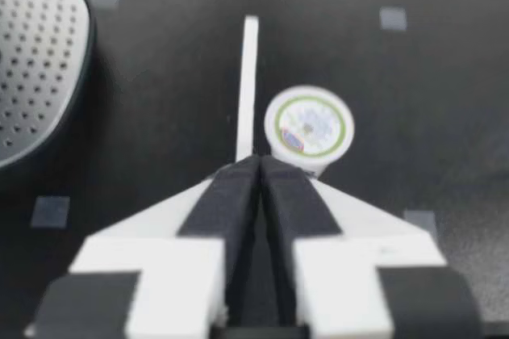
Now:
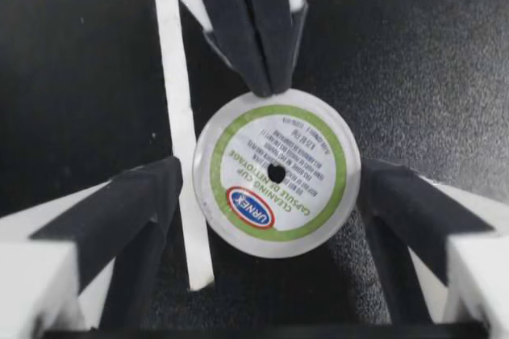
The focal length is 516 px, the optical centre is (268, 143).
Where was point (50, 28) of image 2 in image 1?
[181, 52]
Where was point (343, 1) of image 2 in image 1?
[344, 72]
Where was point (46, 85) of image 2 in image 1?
[172, 78]
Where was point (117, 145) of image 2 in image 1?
[206, 116]
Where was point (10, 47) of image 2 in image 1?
[157, 56]
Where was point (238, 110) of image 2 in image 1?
[290, 88]
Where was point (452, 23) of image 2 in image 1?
[401, 94]
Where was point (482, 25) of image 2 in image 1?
[417, 98]
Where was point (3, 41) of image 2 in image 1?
[153, 52]
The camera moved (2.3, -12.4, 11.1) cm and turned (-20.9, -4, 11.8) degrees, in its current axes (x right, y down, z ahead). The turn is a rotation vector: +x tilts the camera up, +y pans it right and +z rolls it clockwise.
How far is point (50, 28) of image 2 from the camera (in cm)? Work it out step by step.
Same point in image 1: (181, 52)
Lens distortion: small
With the camera's turn undone = (181, 52) rotated by (20.9, 4, -11.8) degrees = (168, -142)
Shift in y = -142 − 28 = -170 px
Pixels from centre = -142 − 143 = -285 px
Depth = (focal length × move down − pixels from centre × move ahead) ÷ shift = (516 × (-12.4) − (-285) × 11.1) ÷ (-170) = (-6398.4 − (-3163.5)) ÷ (-170) = -3234.9 ÷ (-170) = 19.0 cm
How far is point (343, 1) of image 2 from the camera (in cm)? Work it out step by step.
Same point in image 1: (344, 72)
Lens distortion: small
With the camera's turn undone = (344, 72) rotated by (20.9, 4, -11.8) degrees = (354, -162)
Shift in y = -162 − 1 = -163 px
Pixels from centre = -162 − 143 = -305 px
Depth = (focal length × move down − pixels from centre × move ahead) ÷ shift = (516 × (-12.4) − (-305) × 11.1) ÷ (-163) = (-6398.4 − (-3385.5)) ÷ (-163) = -3012.9 ÷ (-163) = 18.5 cm
